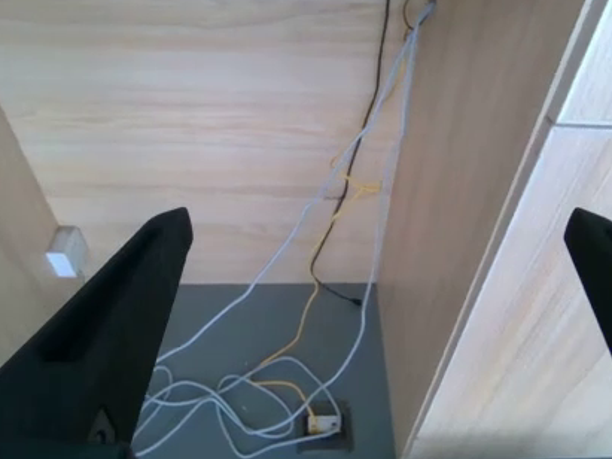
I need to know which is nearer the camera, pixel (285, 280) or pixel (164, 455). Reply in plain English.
Of pixel (285, 280) and pixel (164, 455), the camera is closer to pixel (164, 455).
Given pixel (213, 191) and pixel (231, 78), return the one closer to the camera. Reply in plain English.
When pixel (213, 191) and pixel (231, 78) are compared by distance to the camera, the closer is pixel (231, 78).
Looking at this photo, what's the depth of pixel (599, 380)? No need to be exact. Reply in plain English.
The distance from the camera to pixel (599, 380) is 65 cm.
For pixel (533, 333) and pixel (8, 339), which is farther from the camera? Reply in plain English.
In this photo, of pixel (533, 333) and pixel (8, 339), the more distant one is pixel (8, 339).
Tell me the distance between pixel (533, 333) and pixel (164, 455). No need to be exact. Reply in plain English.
Pixel (533, 333) and pixel (164, 455) are 79 cm apart.
